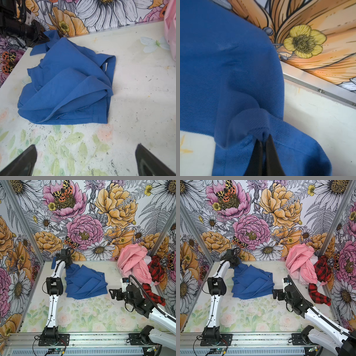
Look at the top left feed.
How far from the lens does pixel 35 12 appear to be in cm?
56.4

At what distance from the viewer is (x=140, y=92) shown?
28.9 cm

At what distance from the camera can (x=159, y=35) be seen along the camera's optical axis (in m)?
0.37

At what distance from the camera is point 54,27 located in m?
0.61

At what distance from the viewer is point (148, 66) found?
0.32 metres

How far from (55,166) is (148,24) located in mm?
570

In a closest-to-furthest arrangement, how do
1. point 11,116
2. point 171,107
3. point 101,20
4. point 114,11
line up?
point 171,107, point 11,116, point 114,11, point 101,20

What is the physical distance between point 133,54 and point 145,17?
0.20 m

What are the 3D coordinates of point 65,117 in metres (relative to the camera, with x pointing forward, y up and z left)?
(0.320, -0.091, 0.074)

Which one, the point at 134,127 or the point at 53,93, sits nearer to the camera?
the point at 134,127

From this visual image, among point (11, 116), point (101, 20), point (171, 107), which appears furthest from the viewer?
point (101, 20)

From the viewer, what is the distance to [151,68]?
1.034ft

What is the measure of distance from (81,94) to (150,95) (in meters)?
0.19

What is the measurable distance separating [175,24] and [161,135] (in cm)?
22.9

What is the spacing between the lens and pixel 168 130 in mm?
225

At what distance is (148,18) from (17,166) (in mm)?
585

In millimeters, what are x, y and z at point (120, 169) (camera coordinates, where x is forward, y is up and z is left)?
(217, -170, -71)

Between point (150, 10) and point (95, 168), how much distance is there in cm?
55.8

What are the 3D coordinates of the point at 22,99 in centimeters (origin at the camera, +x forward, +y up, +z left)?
(36.2, -3.9, 24.2)

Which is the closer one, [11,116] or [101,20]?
[11,116]

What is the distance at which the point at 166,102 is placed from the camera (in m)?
0.25

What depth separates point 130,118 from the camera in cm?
26.3

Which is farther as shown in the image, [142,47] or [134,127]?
[142,47]
